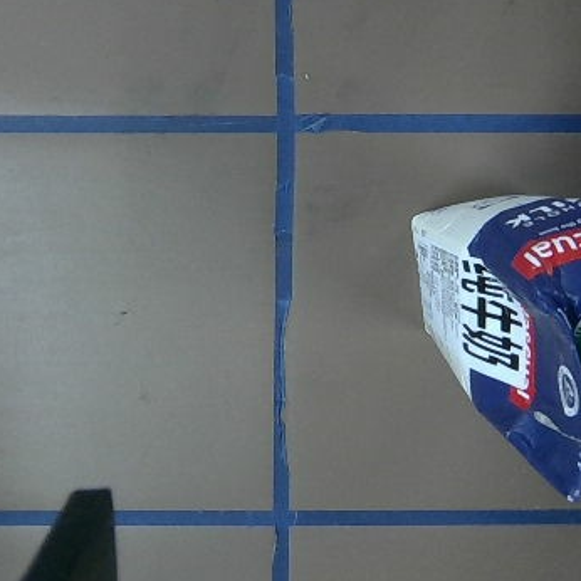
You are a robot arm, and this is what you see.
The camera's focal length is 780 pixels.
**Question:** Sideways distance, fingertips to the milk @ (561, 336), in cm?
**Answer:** 8.1 cm right.

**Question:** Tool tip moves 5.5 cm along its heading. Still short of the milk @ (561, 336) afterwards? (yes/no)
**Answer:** Yes.

